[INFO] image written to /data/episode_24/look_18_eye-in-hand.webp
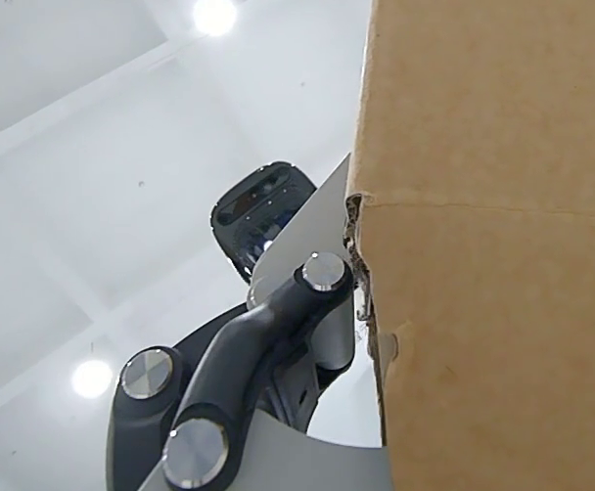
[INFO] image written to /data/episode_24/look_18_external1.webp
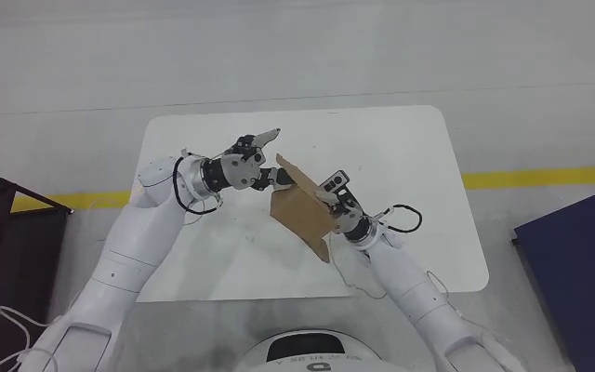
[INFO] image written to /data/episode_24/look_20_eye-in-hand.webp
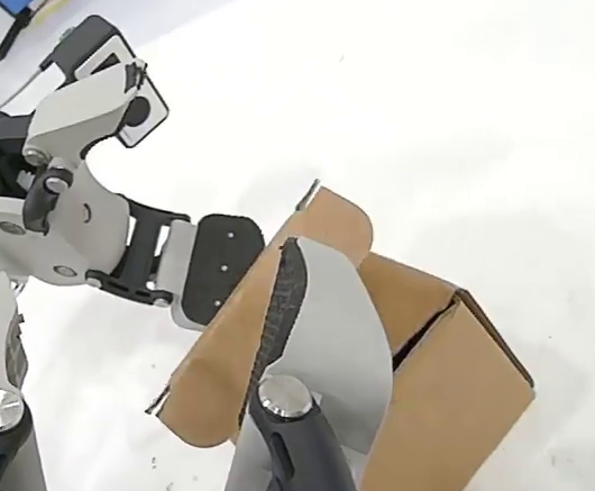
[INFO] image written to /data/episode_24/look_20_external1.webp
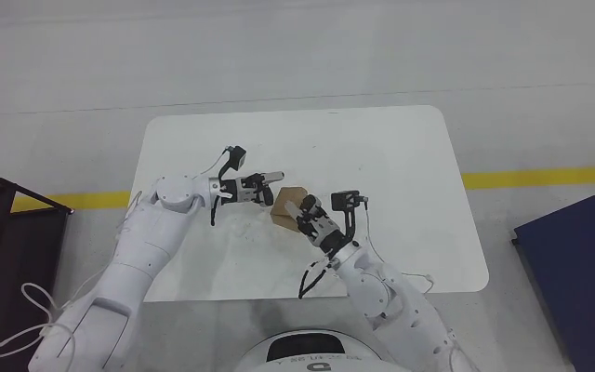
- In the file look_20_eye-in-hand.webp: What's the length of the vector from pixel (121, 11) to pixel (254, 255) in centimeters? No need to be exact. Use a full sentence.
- The estimated distance from pixel (254, 255) to pixel (121, 11) is 291 cm.
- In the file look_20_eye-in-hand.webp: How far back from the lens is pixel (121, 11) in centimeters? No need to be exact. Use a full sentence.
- The range from the camera to pixel (121, 11) is 274 cm.
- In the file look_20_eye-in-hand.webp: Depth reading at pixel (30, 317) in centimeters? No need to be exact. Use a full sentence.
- Looking through the camera, pixel (30, 317) is about 46 cm away.
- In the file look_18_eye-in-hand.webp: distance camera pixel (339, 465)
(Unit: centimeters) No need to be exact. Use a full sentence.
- Pixel (339, 465) has a depth from the camera of 7 cm.
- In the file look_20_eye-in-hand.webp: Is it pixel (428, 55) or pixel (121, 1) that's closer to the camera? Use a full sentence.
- In the depth comparison of pixel (428, 55) and pixel (121, 1), the closer one is pixel (428, 55).
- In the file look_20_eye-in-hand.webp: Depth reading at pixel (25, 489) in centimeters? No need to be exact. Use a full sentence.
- Pixel (25, 489) sits 8 cm from the camera.
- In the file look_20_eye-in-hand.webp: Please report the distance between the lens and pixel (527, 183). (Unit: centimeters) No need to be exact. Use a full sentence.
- The distance from the camera to pixel (527, 183) is 28 cm.
